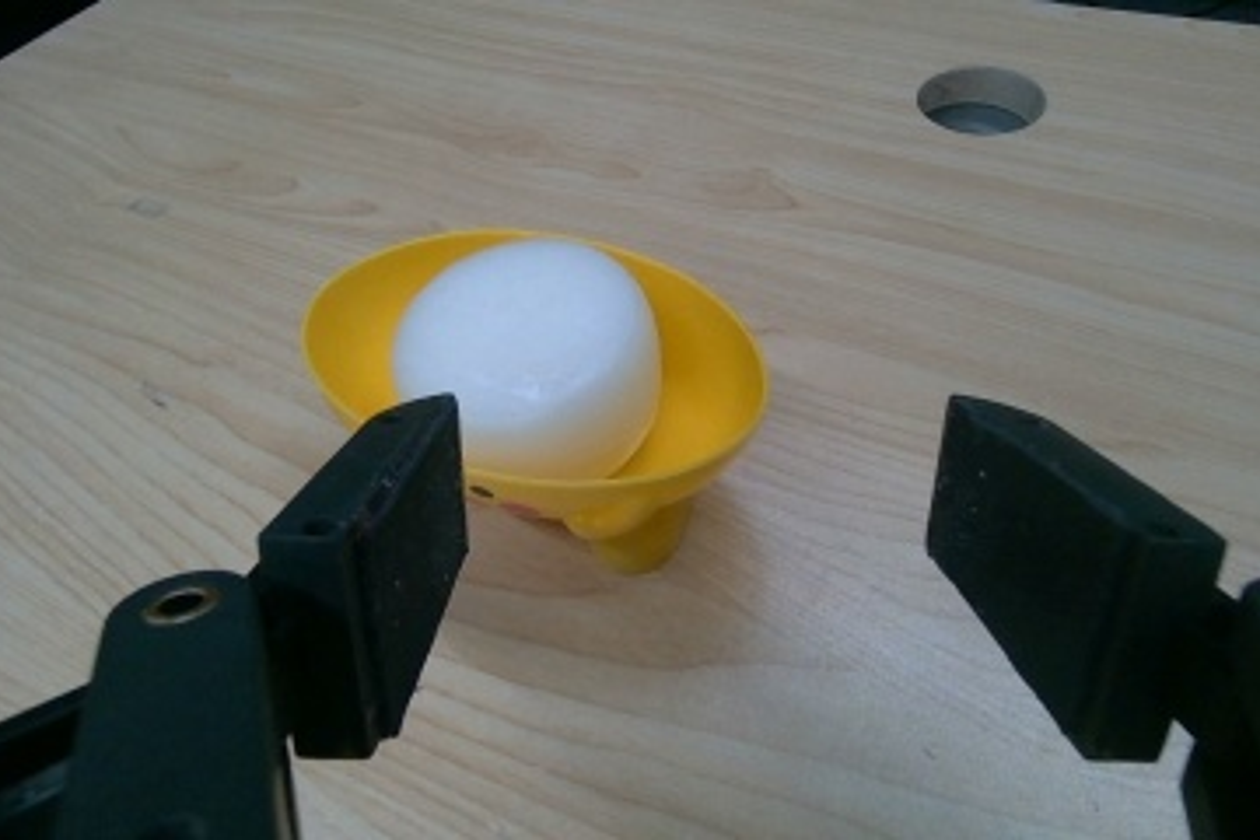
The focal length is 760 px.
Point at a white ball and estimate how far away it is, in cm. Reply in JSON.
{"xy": [526, 337], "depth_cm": 17.7}
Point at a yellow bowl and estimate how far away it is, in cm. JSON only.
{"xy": [624, 512], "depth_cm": 17.1}
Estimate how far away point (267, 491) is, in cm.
24.1
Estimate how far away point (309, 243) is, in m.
0.316
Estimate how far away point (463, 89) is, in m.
0.373
